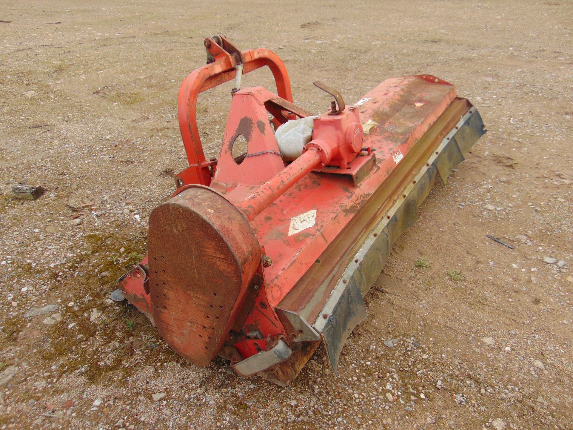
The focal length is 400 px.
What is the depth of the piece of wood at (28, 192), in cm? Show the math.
Endpoints: (11, 189), (43, 192)
Actual span ≈ 32.4 cm
Span in the image = sqrt((43 - 11)^2 + (192 - 189)^2) = 32 px
Depth = focal length * actual span / span in the image = 400 * 32.4 / 32 = 405.0 cm
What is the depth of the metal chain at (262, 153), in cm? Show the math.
Endpoints: (243, 155), (282, 154)
Actual span ≈ 27.3 cm
Span in the image = sqrt((282 - 243)^2 + (155 - 154)^2) = 39 px
Depth = focal length * actual span / span in the image = 400 * 27.3 / 39 = 280.0 cm
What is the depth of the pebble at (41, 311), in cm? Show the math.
Endpoints: (24, 316), (58, 305)
Actual span ≈ 25.4 cm
Span in the image = sqrt((58 - 24)^2 + (316 - 305)^2) = 36 px
Depth = focal length * actual span / span in the image = 400 * 25.4 / 36 = 282.2 cm
